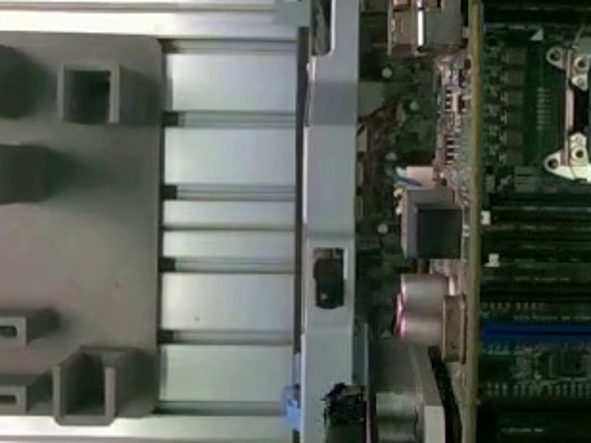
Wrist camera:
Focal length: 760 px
Operator: What is the depth value of the surface at (144,2)? [inches]
Robot: 16.3 in
Operator: What's the z-distance of the surface at (181,29) from the camera? [inches]
Robot: 16.3 in
Operator: Could you tell me how far apart the surface at (181,29) and the surface at (110,296) really are? [inches]
Robot: 5.9 in
Operator: Give the depth of the surface at (490,256) relative to the camera. [inches]
Robot: 15.1 in
Operator: i need the depth for the surface at (233,139)
[inches]
Robot: 16.4 in
Operator: How far do you reckon the surface at (490,256) is from the surface at (233,139)? [inches]
Robot: 6.0 in
